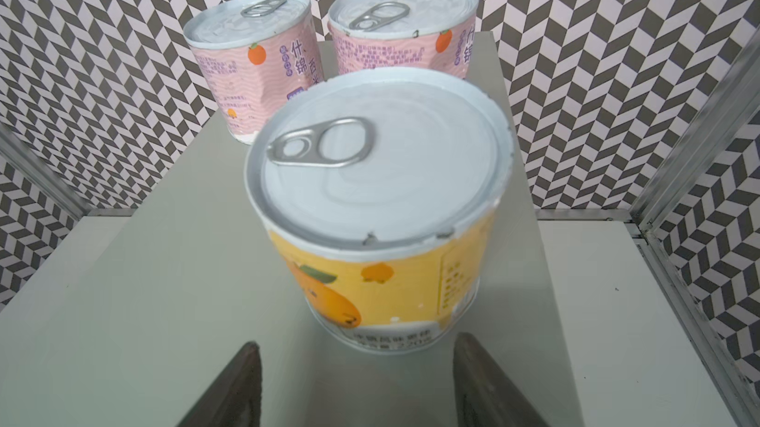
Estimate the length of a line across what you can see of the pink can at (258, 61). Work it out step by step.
True size: about 6.9 cm
Endpoints: (208, 86), (315, 35)
Size in the image = sqrt((315 - 208)^2 + (86 - 35)^2) = 119 px
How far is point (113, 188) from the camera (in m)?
0.708
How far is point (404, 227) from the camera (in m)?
0.067
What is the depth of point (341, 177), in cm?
8.0
